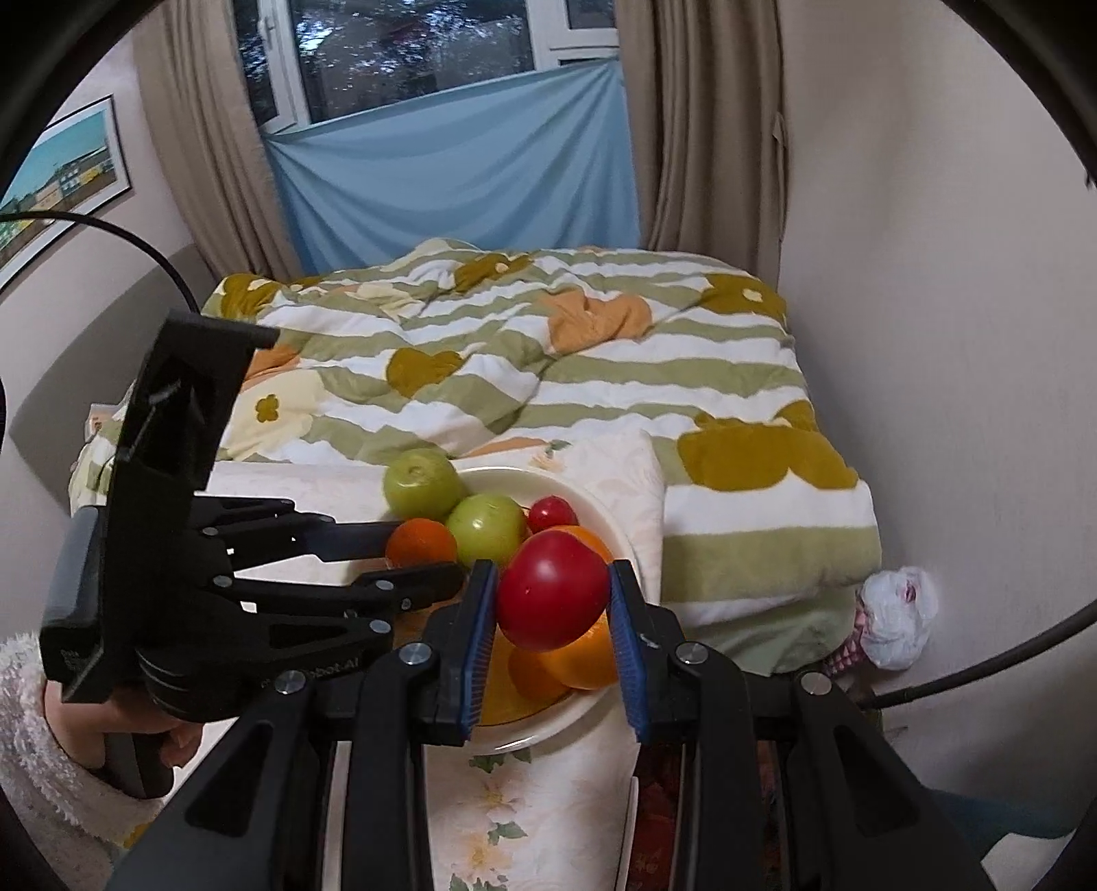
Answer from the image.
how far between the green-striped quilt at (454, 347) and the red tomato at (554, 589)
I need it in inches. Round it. 31 inches
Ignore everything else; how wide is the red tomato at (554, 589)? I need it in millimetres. 27 millimetres
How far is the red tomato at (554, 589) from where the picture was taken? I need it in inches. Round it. 4 inches
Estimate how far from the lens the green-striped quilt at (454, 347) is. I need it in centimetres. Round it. 82 centimetres
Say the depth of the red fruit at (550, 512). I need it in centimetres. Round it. 27 centimetres
